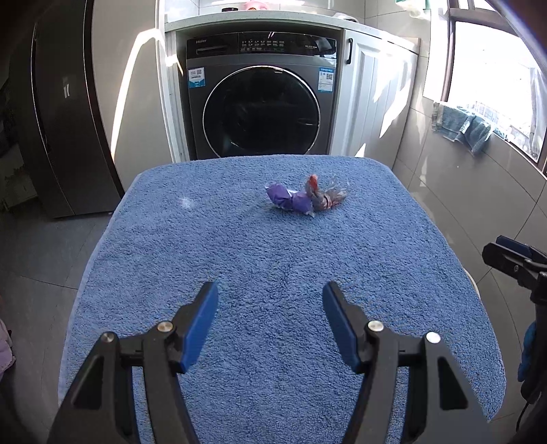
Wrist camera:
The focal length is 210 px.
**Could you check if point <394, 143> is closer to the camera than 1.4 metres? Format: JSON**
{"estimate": true}

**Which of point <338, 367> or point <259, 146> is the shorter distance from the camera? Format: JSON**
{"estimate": "point <338, 367>"}

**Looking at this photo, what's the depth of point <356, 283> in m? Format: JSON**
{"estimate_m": 0.224}

